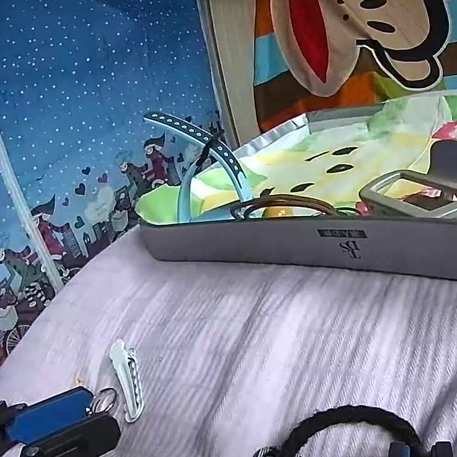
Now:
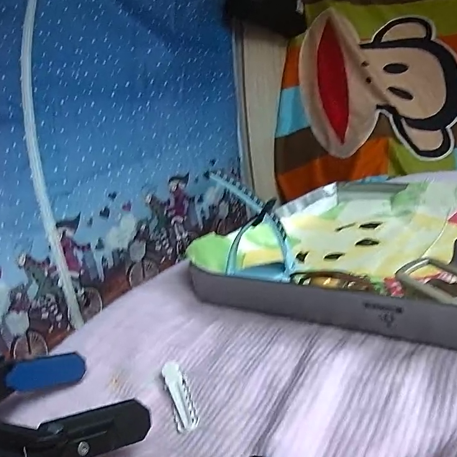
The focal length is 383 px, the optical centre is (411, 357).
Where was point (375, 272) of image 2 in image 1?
[345, 197]
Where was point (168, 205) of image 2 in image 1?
[146, 169]
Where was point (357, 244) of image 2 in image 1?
[328, 171]
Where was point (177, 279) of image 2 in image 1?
[133, 239]
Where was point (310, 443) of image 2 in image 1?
[261, 420]
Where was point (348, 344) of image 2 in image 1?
[306, 286]
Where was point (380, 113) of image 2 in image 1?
[362, 48]
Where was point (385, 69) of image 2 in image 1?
[363, 4]
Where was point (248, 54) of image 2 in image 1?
[214, 9]
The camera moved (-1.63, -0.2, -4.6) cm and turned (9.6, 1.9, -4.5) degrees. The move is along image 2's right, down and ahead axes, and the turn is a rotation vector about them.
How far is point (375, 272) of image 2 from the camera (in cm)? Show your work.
Same point in image 1: (345, 197)
Lens distortion: too large to triangulate
Depth ≈ 29.9 cm
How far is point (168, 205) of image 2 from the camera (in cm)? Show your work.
Same point in image 1: (146, 169)
Lens distortion: too large to triangulate
Depth ≈ 81.2 cm
